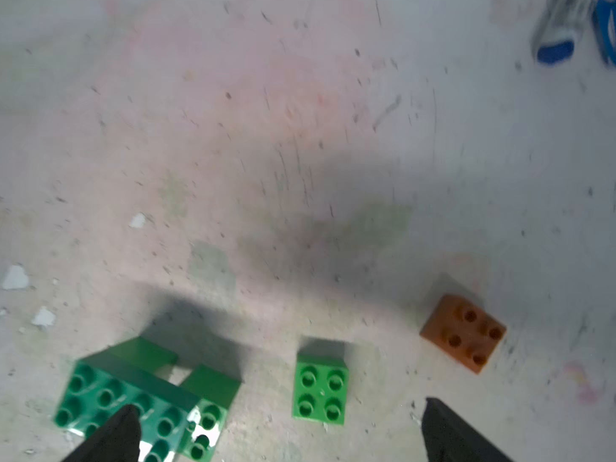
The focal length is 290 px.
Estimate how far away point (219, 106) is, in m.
0.21
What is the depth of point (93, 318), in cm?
20.6
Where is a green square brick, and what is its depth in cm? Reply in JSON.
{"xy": [107, 383], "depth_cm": 14.2}
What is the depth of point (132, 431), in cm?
9.0
